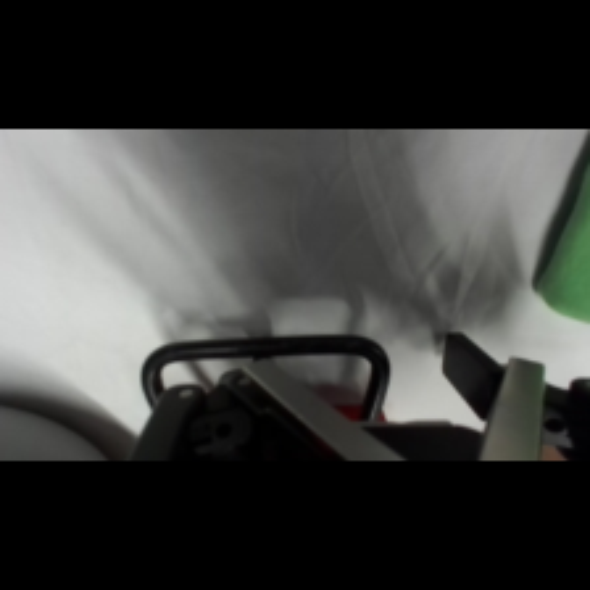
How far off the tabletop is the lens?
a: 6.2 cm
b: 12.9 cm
b
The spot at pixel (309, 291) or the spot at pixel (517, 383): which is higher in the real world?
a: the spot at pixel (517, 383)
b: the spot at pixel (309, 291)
a
